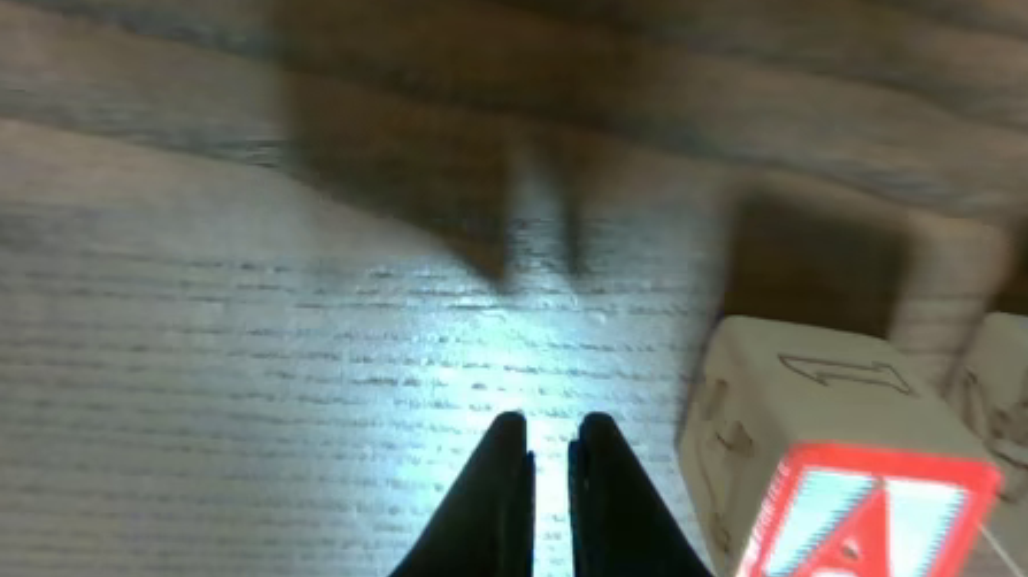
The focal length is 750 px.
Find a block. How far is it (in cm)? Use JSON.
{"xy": [840, 474], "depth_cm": 9.1}
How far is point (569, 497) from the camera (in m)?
0.126
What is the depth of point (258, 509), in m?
0.123
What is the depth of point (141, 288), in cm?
10.8
